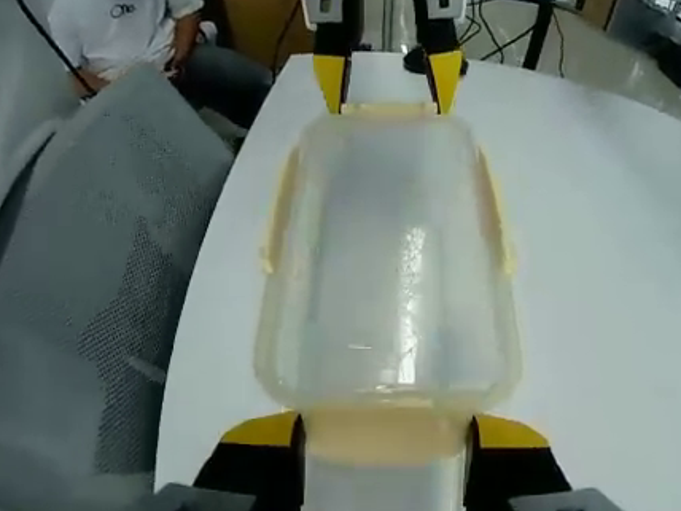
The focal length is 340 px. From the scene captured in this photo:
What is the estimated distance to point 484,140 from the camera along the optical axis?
1.202 feet

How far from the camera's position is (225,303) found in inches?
11.16

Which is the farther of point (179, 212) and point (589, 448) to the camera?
point (179, 212)

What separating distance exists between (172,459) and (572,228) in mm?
437

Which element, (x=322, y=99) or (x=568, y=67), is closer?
(x=322, y=99)

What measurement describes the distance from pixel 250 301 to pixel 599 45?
418.2cm

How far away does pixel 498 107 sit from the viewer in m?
0.404

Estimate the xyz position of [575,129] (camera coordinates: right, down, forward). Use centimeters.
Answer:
(33.8, -18.7, 37.7)

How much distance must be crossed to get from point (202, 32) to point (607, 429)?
146.2 centimetres

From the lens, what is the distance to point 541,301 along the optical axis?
256 mm

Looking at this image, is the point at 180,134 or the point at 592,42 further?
the point at 592,42

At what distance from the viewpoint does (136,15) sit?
736mm

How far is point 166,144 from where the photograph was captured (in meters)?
0.304

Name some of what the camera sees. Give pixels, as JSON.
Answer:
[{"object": "seated person", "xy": [123, 13]}, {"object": "chair", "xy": [59, 308]}, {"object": "container", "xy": [389, 268]}]

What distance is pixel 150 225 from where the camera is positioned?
0.291 meters

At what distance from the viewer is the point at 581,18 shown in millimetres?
2764

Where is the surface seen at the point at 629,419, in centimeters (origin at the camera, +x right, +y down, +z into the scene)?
(24.8, 14.9, 18.6)

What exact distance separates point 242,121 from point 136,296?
3.217 feet
